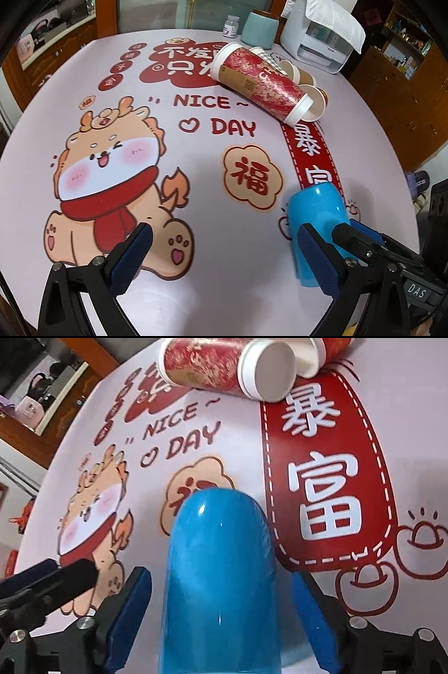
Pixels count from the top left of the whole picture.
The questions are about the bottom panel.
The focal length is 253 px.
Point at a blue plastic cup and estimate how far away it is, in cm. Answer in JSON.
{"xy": [220, 594], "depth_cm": 10.4}
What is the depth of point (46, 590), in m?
0.10
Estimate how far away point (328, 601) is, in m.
0.09
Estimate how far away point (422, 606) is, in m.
0.10
